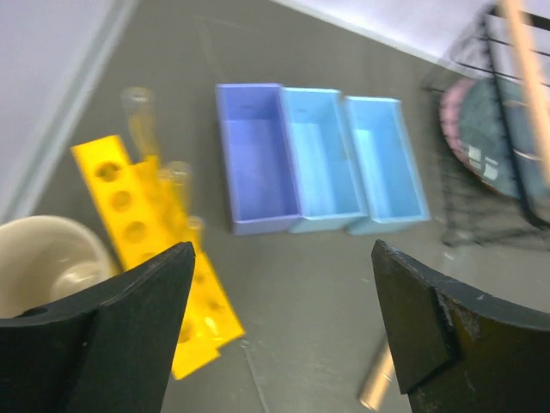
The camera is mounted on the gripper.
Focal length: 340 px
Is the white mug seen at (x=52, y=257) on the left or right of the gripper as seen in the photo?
left
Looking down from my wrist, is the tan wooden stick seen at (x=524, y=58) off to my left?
No
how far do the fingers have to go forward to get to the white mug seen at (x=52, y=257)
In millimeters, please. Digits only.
80
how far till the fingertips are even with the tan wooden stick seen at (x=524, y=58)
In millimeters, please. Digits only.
266
